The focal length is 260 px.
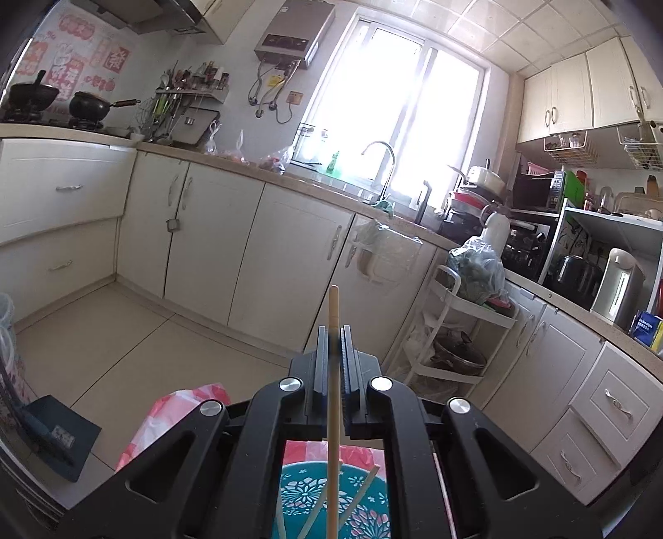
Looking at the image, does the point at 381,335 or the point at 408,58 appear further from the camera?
the point at 408,58

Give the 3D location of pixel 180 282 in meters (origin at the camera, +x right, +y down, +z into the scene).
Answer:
(-0.699, 0.062, 1.047)

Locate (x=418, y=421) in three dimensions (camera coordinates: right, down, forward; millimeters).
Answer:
(26, 44, 61)

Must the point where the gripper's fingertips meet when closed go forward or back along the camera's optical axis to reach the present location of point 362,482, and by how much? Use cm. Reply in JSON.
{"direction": "forward", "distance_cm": 2.0}

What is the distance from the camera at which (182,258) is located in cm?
101.3

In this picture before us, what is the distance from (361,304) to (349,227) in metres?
0.320

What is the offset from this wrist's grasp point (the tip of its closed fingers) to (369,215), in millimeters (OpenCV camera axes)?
(151, -242, 827)

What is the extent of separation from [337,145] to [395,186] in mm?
446

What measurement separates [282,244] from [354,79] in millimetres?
1246

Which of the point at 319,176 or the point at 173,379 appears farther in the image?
the point at 319,176

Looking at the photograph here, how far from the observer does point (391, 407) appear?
6.8cm

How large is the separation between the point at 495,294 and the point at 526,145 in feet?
4.053

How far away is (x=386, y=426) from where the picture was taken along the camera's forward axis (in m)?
0.065

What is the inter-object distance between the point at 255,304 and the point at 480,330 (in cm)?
102.8

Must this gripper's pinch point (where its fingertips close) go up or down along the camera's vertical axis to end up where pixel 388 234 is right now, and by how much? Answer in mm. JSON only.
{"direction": "up", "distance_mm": 149}

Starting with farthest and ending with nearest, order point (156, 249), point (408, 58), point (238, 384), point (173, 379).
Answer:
point (408, 58), point (156, 249), point (238, 384), point (173, 379)

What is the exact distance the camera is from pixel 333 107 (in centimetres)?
138.6

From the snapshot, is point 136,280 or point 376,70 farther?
point 376,70

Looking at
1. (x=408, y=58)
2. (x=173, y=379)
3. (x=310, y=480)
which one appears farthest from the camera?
(x=408, y=58)

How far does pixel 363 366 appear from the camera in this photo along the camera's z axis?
0.302 ft

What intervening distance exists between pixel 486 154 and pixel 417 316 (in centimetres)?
125.4

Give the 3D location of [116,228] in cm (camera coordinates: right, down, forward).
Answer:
(-108.0, -20.8, 94.7)

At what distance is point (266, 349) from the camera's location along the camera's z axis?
3.715 ft

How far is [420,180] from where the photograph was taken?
58.97 inches

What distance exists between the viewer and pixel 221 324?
1104mm

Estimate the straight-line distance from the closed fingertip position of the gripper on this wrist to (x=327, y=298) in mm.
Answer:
915

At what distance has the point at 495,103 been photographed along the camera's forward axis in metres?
1.265
